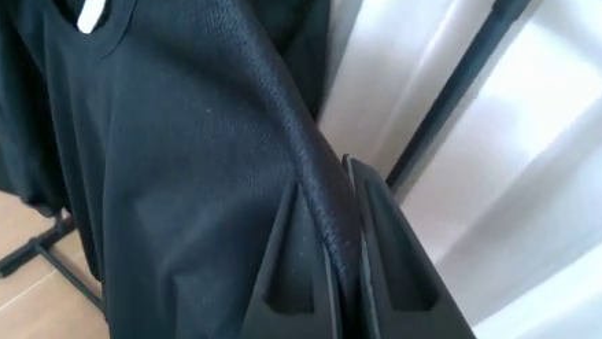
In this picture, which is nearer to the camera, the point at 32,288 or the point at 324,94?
the point at 324,94

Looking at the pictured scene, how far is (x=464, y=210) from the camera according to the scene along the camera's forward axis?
74.0 centimetres

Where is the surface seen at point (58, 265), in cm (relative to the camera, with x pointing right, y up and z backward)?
(-66.4, -26.3, -118.2)

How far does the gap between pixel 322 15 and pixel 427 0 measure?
15.0cm

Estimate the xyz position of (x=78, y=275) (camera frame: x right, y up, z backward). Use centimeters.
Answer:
(-61.1, -29.0, -118.8)

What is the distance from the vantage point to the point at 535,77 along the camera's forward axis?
54.7cm

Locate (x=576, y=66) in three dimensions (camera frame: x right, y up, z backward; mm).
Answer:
(325, 121, -523)

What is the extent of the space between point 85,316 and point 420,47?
1.03m

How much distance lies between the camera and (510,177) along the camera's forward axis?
2.179ft

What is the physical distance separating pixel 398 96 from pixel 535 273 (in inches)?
13.21

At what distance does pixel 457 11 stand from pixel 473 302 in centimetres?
48.3

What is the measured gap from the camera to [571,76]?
0.53 m

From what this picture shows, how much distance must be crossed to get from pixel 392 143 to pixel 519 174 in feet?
0.67

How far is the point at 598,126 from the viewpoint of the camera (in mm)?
540

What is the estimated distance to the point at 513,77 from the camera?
1.809 feet

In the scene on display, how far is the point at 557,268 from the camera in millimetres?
608

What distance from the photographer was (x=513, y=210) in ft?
2.20

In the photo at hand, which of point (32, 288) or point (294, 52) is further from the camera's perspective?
point (32, 288)

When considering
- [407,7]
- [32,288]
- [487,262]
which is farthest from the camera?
[32,288]

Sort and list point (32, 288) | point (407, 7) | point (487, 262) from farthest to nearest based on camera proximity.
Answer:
point (32, 288) → point (487, 262) → point (407, 7)

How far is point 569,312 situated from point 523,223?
0.15m

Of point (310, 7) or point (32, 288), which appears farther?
point (32, 288)

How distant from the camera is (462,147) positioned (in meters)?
0.65
